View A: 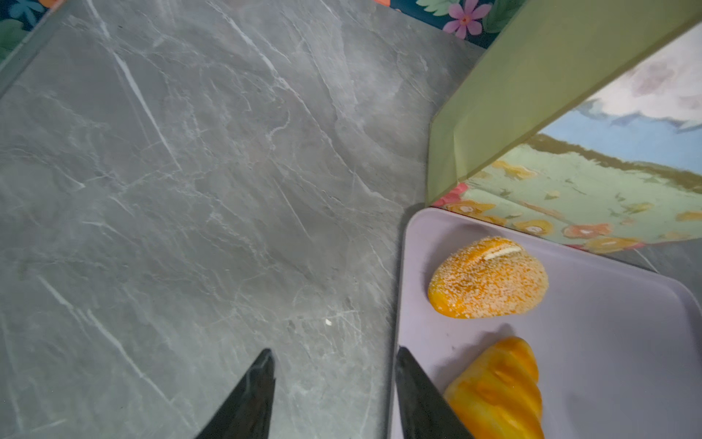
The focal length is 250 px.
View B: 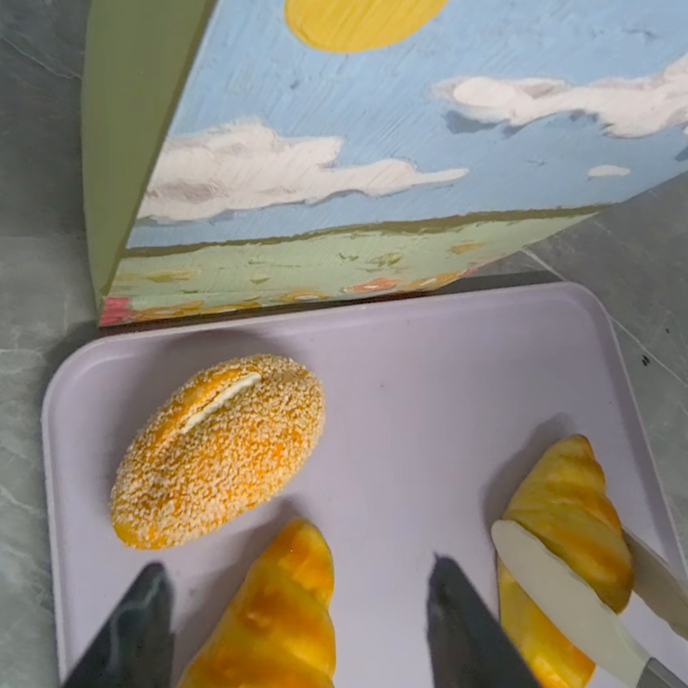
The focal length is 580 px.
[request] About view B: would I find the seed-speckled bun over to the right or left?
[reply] left
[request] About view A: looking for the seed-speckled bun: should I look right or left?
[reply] right
